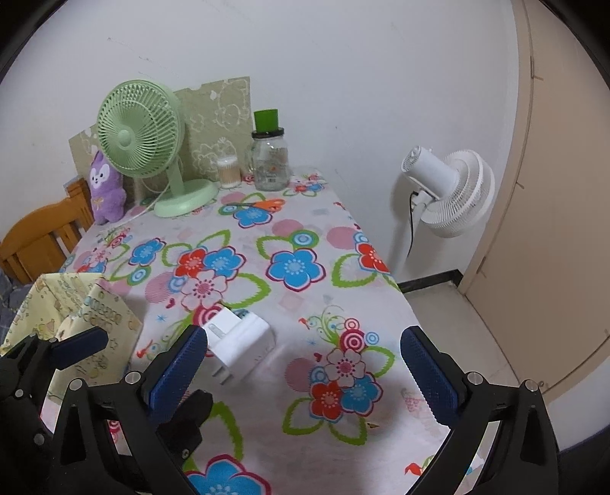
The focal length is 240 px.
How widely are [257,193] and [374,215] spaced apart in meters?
0.460

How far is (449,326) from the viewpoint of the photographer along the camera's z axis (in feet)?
3.329

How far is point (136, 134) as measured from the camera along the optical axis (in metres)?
0.298

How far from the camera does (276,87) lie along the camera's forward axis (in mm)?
479

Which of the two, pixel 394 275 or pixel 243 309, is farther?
pixel 394 275

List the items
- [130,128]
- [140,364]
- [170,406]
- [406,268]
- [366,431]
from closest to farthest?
[170,406]
[366,431]
[140,364]
[130,128]
[406,268]

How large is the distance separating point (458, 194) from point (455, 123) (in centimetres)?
34.3

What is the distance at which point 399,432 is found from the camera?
157 mm

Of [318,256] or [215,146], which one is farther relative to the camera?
[215,146]

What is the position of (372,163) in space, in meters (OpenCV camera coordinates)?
(0.217, -0.307, 0.670)

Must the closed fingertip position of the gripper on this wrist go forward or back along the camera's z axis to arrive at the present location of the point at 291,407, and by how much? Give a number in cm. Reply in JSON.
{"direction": "forward", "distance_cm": 5.7}

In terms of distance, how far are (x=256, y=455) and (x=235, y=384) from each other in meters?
0.077

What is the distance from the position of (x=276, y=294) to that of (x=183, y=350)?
0.208 metres

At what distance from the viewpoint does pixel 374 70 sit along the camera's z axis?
18.52 inches

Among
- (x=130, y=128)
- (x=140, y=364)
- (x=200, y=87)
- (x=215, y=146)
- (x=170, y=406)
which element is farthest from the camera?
(x=215, y=146)

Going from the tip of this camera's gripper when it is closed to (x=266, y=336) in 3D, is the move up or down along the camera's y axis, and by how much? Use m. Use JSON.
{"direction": "down", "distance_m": 0.034}

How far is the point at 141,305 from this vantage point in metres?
0.276

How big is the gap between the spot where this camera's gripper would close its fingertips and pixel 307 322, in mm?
134

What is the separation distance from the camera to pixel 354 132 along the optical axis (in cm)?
59.6

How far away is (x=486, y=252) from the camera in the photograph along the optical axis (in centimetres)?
93.0

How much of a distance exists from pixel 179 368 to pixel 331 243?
0.312m

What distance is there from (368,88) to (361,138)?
0.158 m

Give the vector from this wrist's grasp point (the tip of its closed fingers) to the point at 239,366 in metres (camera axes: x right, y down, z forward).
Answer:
(-0.059, 0.059, 0.064)

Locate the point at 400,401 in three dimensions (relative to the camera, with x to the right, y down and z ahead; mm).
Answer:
(93, 134, 181)

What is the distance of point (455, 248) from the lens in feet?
3.376

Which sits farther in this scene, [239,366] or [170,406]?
[239,366]

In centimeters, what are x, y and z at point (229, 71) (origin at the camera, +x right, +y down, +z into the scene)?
(-18.3, -47.4, 42.2)
